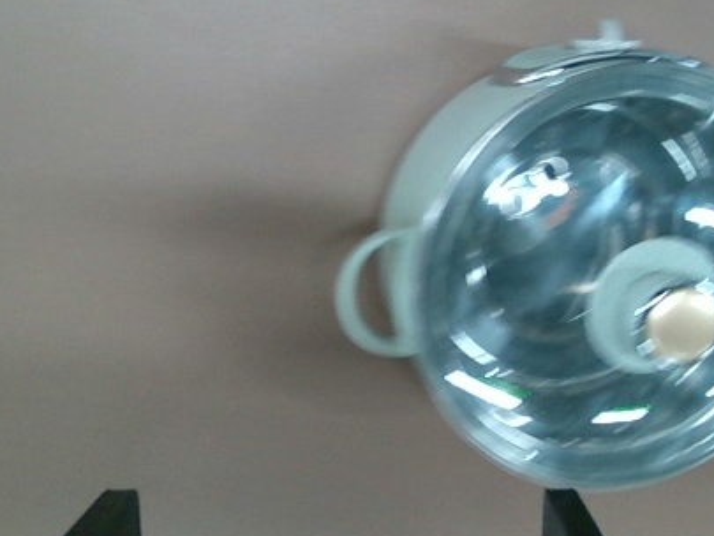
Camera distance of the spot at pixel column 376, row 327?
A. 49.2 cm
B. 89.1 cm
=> A
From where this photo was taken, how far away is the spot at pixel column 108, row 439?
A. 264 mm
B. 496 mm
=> B
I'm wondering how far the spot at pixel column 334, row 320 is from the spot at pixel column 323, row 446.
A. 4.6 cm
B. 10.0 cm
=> B
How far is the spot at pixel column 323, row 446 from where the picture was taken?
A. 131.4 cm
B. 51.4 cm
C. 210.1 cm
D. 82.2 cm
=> B
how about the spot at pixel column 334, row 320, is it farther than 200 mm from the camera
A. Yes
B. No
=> A
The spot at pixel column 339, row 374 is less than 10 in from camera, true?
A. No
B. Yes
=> A
